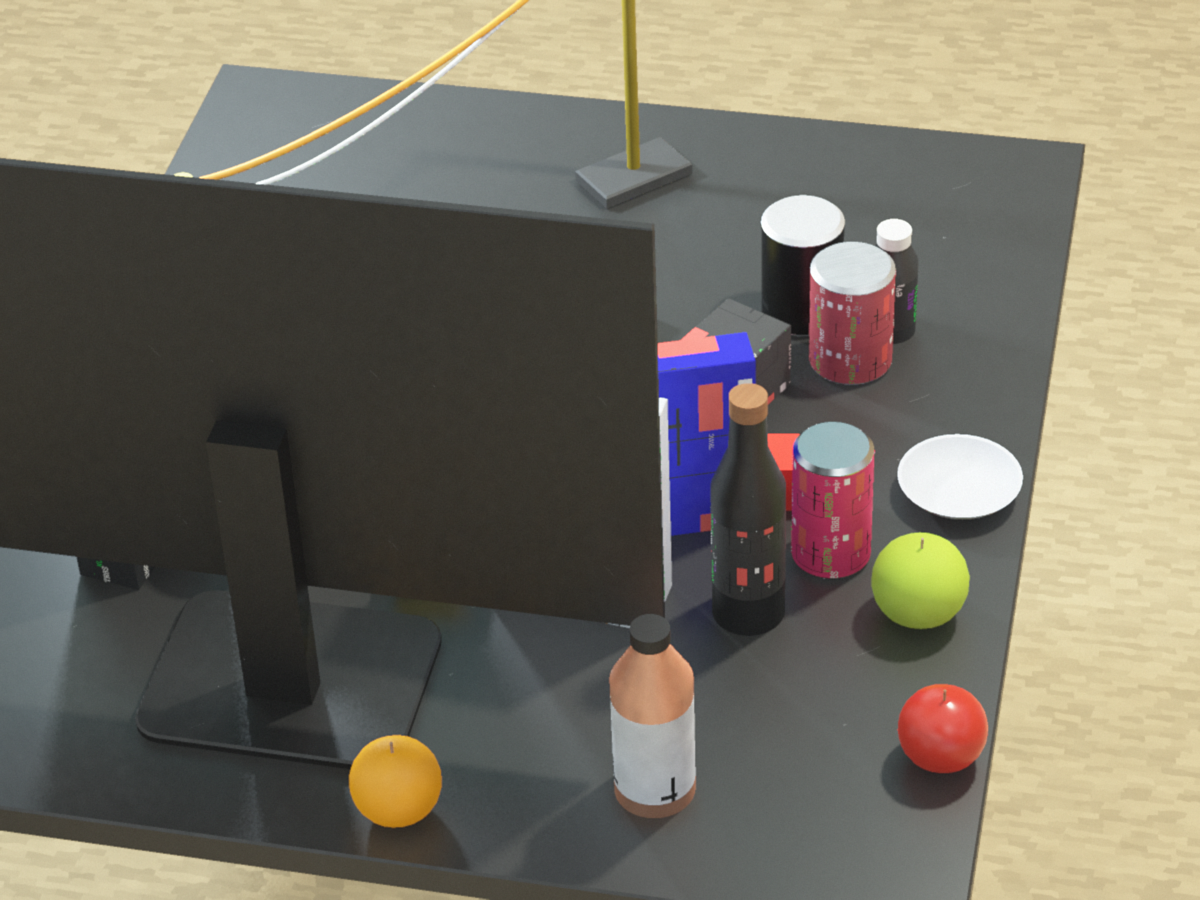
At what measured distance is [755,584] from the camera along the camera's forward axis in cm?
244.1

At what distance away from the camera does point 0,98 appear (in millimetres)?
4618

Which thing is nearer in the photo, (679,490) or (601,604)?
(601,604)

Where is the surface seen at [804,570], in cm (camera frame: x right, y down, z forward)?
(17.0, 10.0, 252.7)

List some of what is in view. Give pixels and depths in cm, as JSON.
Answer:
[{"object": "can", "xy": [794, 255], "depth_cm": 270.1}, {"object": "bottle", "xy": [748, 522], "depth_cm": 239.6}]

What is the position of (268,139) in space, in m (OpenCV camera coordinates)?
(-0.330, -0.309, 3.026)

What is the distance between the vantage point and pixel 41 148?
4516 millimetres

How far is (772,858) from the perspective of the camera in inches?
90.53

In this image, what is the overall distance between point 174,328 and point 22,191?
14.9cm

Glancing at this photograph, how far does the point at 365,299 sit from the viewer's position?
2165 mm

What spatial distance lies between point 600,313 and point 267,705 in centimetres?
49.7

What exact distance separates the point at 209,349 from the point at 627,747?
1.418 feet

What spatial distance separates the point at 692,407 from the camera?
8.141 ft

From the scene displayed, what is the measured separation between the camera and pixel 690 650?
2.469 m

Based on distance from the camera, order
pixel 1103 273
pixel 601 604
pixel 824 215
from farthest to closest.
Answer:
pixel 1103 273, pixel 824 215, pixel 601 604

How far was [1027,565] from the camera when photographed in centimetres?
377.4

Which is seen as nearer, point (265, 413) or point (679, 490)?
point (265, 413)

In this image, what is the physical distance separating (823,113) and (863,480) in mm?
2125
